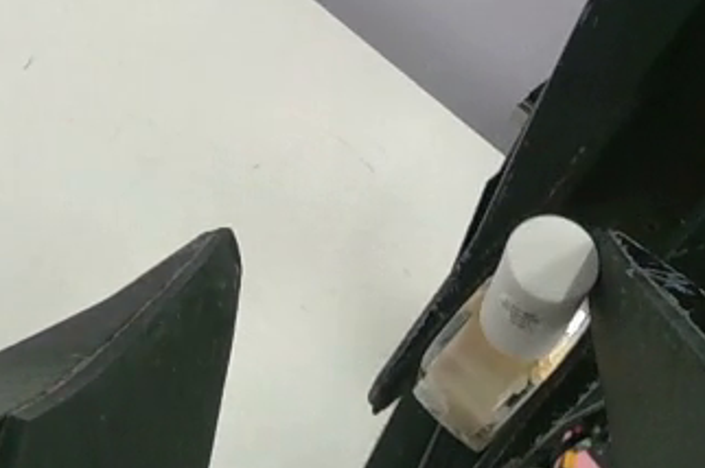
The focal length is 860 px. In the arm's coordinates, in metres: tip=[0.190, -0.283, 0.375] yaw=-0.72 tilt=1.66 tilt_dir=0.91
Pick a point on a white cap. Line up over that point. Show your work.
White cap: at (544, 276)
Spot straight below the gripper: below the picture
Gap right in the picture ≈ 0.018 m
Gap up in the picture ≈ -0.008 m (measured parallel to the ground, though from here the point appears above the landing spot)
Picture right, in the arm's axes = (cos(yaw), sin(yaw)) = (cos(-0.72), sin(-0.72)) = (0.752, -0.659)
Picture up, in the arm's axes = (-sin(yaw), cos(yaw)) = (0.659, 0.752)
Move = gap right × picture right + gap up × picture up = 0.018 × (0.752, -0.659) + (-0.008) × (0.659, 0.752) = (0.008, -0.018) m
Target = tip + move = (0.190, -0.283) + (0.008, -0.018) = (0.198, -0.301) m
Distance to move = √(0.008² + (-0.018)²) = 0.01970 m
Lined up before moving (within 0.02 m)? 0.01970 < 0.02, so yes
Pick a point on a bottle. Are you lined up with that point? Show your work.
Bottle: at (511, 333)
Spot straight below the gripper: below the picture
Gap right in the picture ≈ 0.022 m
Gap up in the picture ≈ -0.009 m (measured parallel to the ground, though from here the point appears above the landing spot)
Picture right, in the arm's axes = (cos(yaw), sin(yaw)) = (cos(-0.72), sin(-0.72)) = (0.752, -0.659)
Picture up, in the arm's axes = (-sin(yaw), cos(yaw)) = (0.659, 0.752)
Move = gap right × picture right + gap up × picture up = 0.022 × (0.752, -0.659) + (-0.009) × (0.659, 0.752) = (0.011, -0.021) m
Target = tip + move = (0.190, -0.283) + (0.011, -0.021) = (0.201, -0.304) m
Distance to move = √(0.011² + (-0.021)²) = 0.024 m
Lined up (within 0.02 m)? 0.024 ≥ 0.02, so no
